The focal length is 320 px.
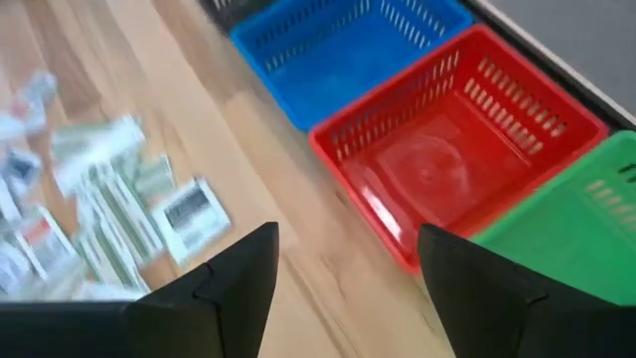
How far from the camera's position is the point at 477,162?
25.0cm

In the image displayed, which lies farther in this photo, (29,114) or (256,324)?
(29,114)

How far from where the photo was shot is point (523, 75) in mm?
219

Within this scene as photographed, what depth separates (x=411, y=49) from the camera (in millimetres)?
293

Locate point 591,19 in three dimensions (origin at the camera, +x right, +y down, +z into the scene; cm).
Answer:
(24.8, -14.5, 29.0)

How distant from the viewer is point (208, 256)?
25.2 centimetres

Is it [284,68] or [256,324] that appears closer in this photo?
[256,324]

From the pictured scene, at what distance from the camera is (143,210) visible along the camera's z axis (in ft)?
0.892

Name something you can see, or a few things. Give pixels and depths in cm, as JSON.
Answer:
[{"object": "blue bin", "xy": [342, 45], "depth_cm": 30.5}, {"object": "red bin", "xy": [457, 139], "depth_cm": 25.9}]

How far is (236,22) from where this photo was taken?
33.5cm

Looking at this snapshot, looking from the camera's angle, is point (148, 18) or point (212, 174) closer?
point (212, 174)

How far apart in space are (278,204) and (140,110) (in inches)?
6.82

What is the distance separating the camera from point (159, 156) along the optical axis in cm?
29.0

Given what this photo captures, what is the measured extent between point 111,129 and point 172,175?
0.286 feet

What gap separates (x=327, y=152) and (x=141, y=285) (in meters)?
0.178

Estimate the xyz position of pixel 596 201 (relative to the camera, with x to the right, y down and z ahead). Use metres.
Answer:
(0.197, 0.016, 0.225)

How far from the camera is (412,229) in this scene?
9.38 inches

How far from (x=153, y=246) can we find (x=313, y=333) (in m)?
0.146
